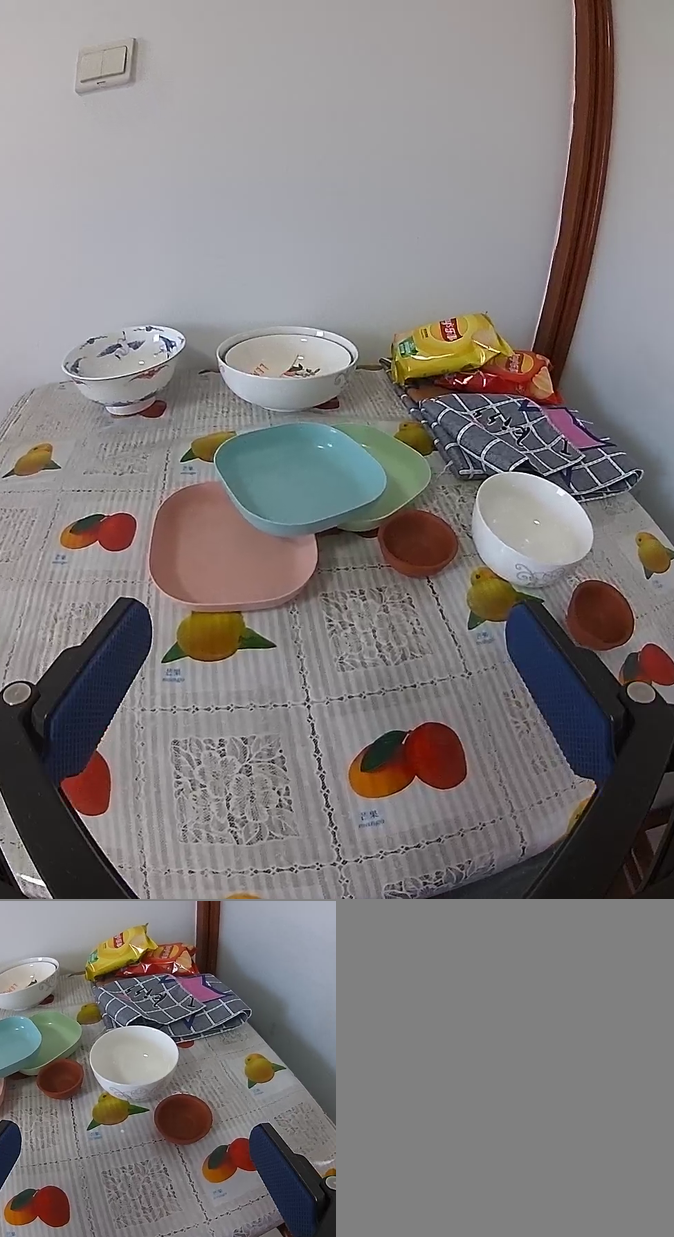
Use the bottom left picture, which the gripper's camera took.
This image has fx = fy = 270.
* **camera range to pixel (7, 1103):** 36 centimeters.
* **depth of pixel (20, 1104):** 36 centimeters.
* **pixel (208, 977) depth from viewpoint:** 57 centimeters.
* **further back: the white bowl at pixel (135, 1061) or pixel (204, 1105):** The white bowl at pixel (135, 1061).
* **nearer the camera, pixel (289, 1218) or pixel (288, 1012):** Pixel (289, 1218).
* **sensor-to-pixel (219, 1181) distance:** 30 centimeters.
